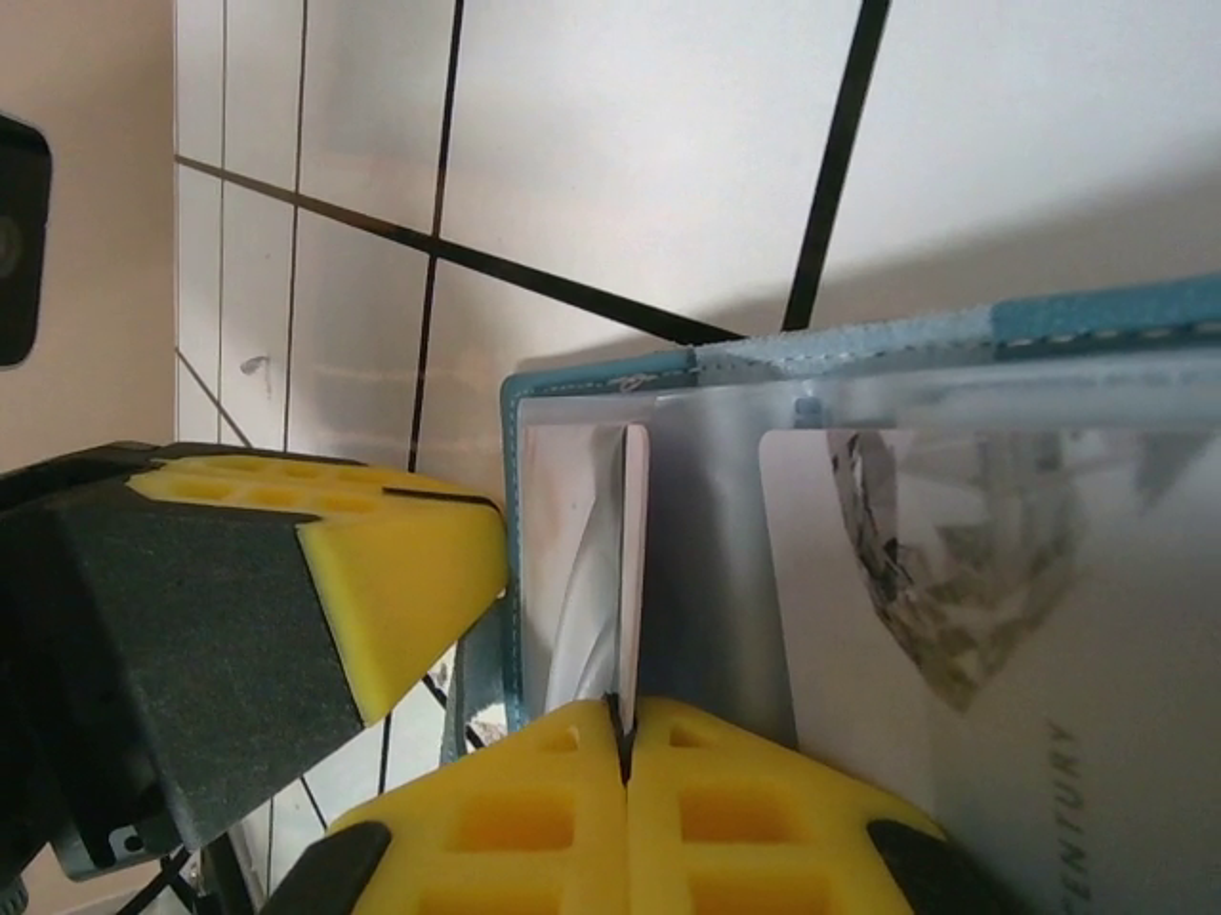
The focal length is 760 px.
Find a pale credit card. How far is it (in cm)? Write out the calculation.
Location: (632, 570)
Endpoints: (625, 734), (637, 426)
Apparent span = √((637 - 625)² + (734 - 426)²) = 308 px
Actual span ≈ 3.3 cm
Depth = focal length × actual span / apparent span = 760 × 3.3 / 308 = 8.1 cm
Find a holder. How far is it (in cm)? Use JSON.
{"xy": [573, 374], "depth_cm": 12.7}
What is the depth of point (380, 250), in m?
0.188
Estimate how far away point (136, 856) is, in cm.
12.5
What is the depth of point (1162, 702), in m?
0.050
